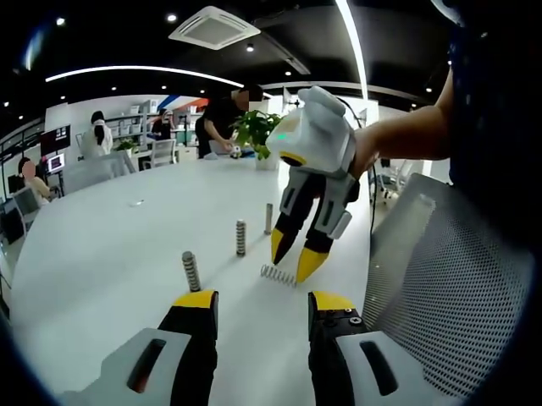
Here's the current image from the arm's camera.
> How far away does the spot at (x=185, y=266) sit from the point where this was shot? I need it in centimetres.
about 17 cm
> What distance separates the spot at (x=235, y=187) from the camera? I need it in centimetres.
about 61 cm
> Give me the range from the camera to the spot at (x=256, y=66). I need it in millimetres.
about 3573 mm
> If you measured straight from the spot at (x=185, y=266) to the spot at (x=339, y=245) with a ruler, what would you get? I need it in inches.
about 10 in
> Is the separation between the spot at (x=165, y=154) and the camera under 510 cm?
yep
